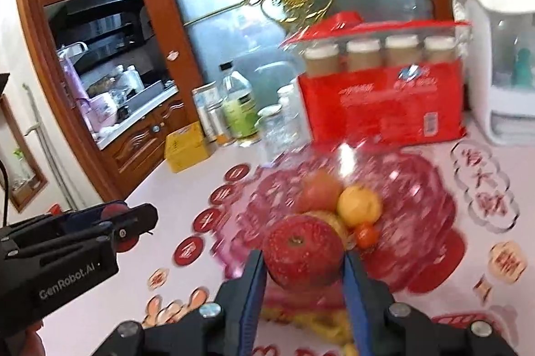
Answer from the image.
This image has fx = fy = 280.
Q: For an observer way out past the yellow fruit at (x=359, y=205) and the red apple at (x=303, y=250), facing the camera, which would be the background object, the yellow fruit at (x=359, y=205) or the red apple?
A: the red apple
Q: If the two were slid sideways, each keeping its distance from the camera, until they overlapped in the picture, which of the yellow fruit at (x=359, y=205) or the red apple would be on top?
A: the red apple
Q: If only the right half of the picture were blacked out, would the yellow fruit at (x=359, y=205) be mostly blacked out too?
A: yes
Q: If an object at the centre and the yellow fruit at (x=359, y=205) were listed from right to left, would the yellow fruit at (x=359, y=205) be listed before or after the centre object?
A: before
